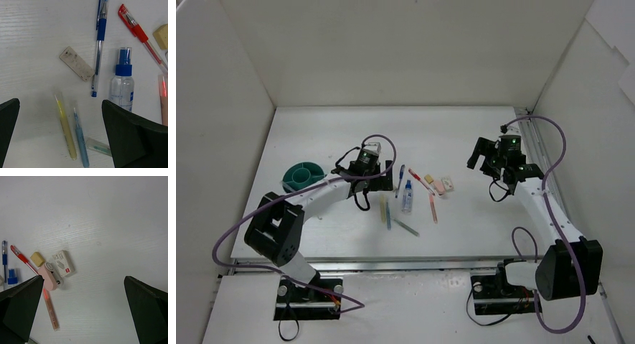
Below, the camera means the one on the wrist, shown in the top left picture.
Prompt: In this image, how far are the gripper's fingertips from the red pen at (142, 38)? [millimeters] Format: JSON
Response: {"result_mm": 164}

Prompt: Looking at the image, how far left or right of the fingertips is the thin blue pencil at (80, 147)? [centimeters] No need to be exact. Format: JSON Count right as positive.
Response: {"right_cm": 3}

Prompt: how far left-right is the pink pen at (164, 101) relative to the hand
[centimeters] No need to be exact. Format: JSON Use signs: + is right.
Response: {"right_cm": 18}

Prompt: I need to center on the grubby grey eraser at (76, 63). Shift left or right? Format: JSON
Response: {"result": "right"}

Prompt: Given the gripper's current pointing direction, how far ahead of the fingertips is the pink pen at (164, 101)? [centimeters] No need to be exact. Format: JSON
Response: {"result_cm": 5}

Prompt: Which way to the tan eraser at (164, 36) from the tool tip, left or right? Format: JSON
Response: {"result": "right"}

